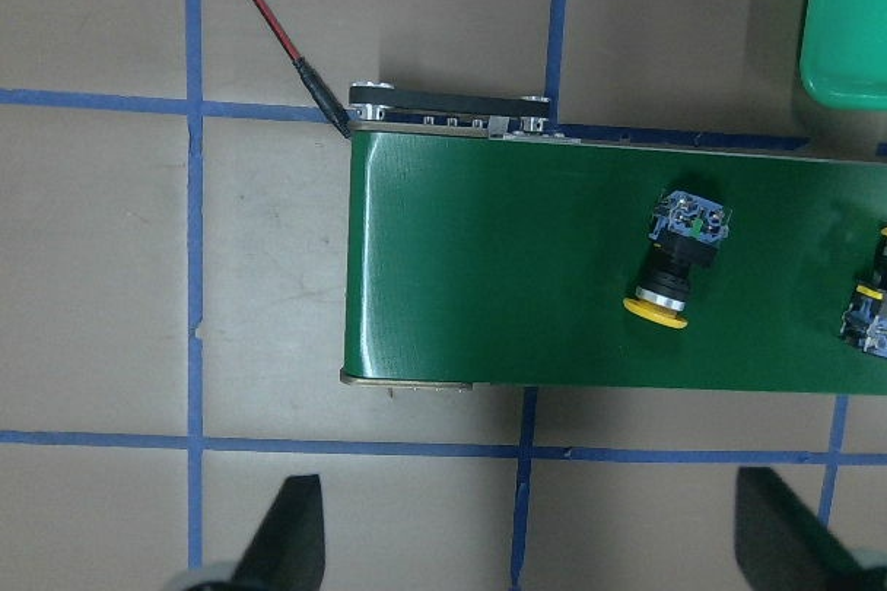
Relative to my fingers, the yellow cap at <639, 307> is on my right.
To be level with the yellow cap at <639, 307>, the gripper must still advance 242 mm.
